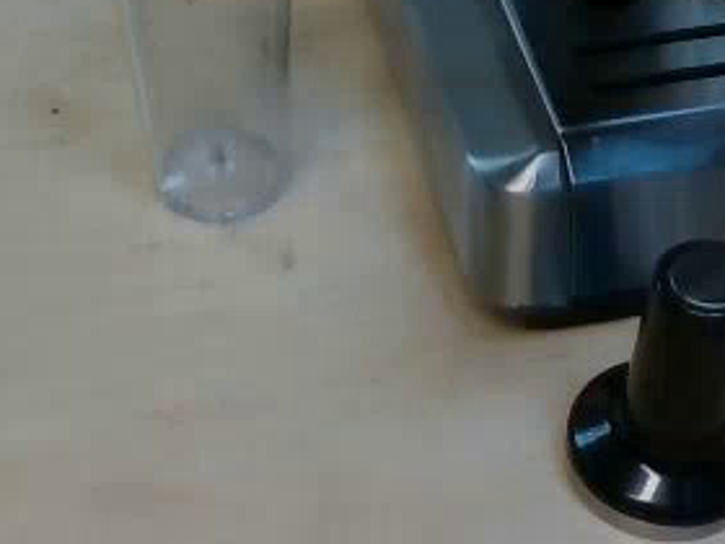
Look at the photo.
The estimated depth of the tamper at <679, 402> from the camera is 14.3 inches.
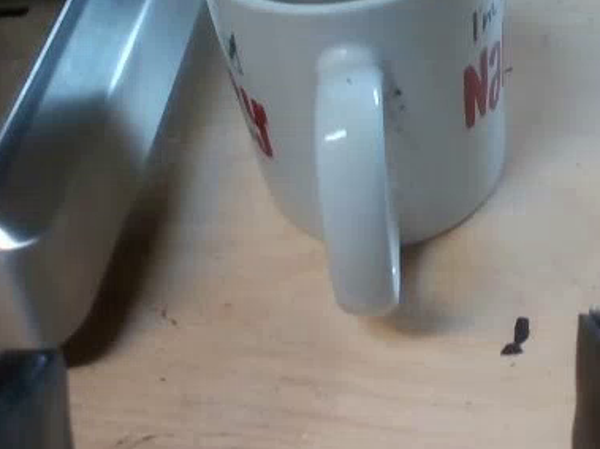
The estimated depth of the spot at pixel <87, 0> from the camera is 12.4 inches.
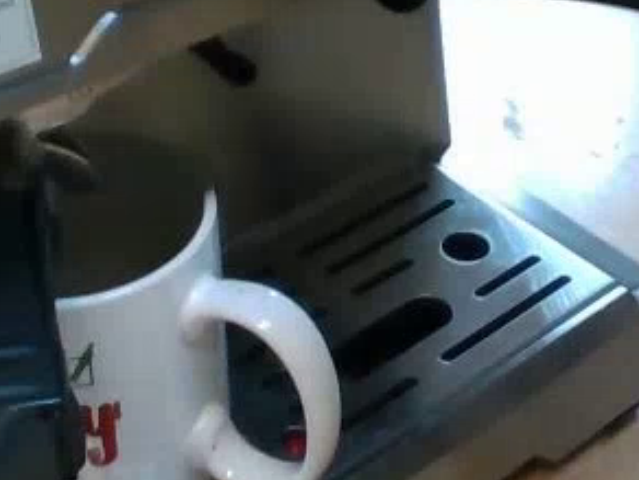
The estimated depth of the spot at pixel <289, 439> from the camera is 17.1 inches.
